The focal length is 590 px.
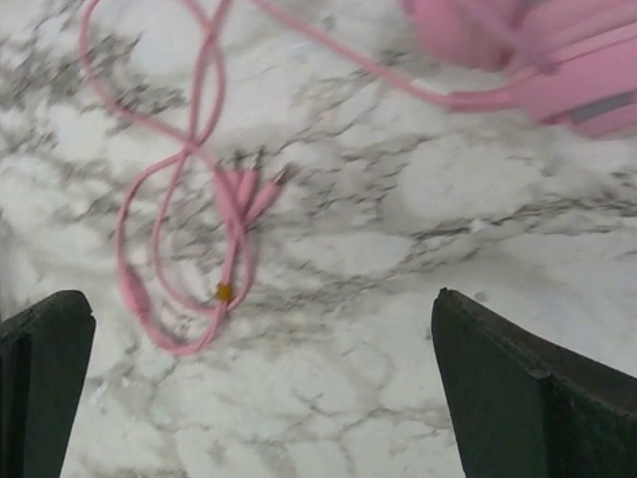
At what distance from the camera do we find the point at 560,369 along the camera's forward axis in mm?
94

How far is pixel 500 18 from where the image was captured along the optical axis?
197 millimetres

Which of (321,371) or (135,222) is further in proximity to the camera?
(135,222)

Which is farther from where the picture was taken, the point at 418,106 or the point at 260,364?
the point at 260,364

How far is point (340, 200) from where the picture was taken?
1.098 feet

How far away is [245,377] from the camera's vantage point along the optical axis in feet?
1.260

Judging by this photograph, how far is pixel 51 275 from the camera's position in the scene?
445mm

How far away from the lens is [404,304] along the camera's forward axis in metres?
0.330

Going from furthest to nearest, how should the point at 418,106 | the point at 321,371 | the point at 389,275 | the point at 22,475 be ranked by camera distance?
the point at 321,371, the point at 389,275, the point at 418,106, the point at 22,475

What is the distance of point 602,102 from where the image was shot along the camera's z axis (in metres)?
0.198

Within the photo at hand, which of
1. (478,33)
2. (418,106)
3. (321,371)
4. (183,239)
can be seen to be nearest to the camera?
(478,33)

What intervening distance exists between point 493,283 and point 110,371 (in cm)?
28.6

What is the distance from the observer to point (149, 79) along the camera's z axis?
0.375 metres

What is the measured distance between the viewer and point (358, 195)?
1.083 ft

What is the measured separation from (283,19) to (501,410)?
27.7cm

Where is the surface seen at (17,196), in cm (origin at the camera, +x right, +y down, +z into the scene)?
(-23.6, -3.3, 44.6)

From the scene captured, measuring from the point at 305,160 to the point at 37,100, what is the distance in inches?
8.75

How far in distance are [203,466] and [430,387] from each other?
18.1cm

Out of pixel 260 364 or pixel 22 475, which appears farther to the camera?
pixel 260 364

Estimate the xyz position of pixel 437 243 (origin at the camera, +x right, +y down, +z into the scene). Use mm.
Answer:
(62, 2, 317)

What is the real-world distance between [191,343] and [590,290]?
246 millimetres

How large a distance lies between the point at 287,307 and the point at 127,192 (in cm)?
13.9

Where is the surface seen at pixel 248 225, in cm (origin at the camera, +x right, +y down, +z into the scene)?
(-4.3, -0.8, 36.0)
